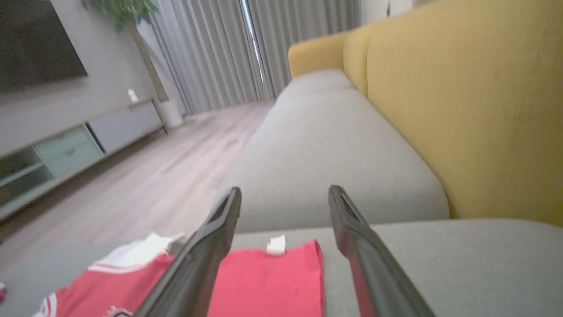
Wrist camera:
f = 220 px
- Which one is deeper in the image, pixel (298, 39) or pixel (103, 165)?
- Pixel (298, 39).
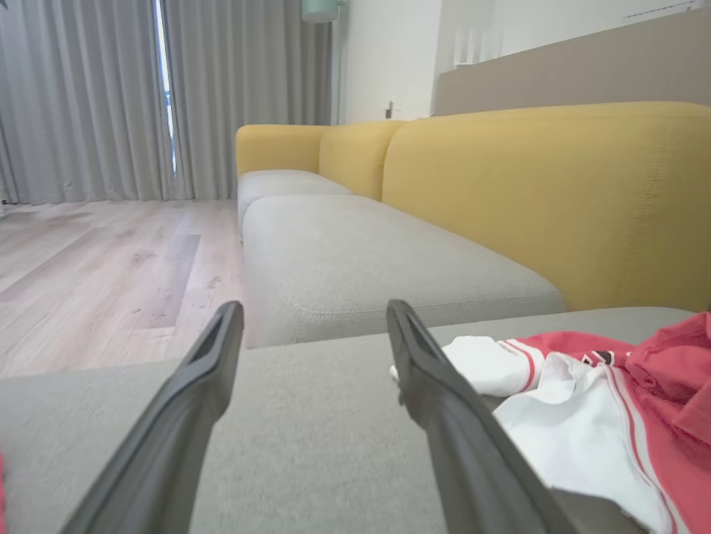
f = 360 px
- Which one is deeper in the image, pixel (41, 215) or pixel (414, 172)?
- Pixel (41, 215).
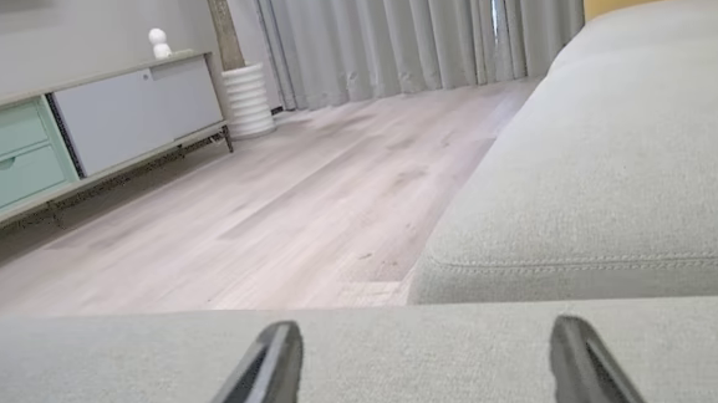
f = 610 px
- Which one is deeper in the image, pixel (303, 70) or pixel (576, 19)?
- Pixel (303, 70).
